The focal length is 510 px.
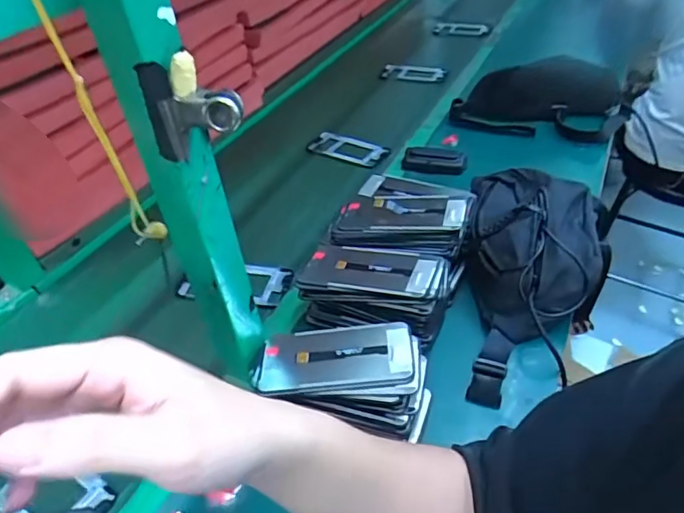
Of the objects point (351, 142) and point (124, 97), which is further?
point (351, 142)

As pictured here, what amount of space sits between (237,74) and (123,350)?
1.02m

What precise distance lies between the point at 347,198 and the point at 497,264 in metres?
0.35

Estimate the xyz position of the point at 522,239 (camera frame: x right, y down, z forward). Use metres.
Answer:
(0.216, -0.021, 0.614)

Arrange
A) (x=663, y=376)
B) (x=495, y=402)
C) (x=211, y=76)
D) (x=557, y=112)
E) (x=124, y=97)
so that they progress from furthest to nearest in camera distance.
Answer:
(x=211, y=76), (x=557, y=112), (x=495, y=402), (x=124, y=97), (x=663, y=376)

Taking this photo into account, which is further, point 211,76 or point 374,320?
point 211,76

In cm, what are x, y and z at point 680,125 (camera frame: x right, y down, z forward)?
(81.3, -31.6, 123.5)

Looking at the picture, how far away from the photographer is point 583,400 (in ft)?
1.11

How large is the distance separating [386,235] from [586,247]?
0.23 metres

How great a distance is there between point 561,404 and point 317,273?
32.2 centimetres

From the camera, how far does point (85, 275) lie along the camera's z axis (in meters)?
0.73

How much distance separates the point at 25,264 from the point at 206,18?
56.3 cm

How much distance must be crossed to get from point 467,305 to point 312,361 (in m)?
0.21

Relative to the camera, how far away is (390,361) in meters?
0.51

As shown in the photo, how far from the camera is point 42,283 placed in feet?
2.50

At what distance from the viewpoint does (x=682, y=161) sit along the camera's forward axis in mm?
1238

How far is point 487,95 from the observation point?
3.379 ft

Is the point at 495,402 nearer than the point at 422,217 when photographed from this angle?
Yes

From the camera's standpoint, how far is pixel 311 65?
1.59 meters

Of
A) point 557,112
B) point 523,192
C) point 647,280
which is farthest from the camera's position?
point 647,280

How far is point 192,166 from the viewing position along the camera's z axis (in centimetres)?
40.2

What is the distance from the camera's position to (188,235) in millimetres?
447

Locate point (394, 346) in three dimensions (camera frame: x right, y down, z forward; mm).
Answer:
(53, 92, 525)
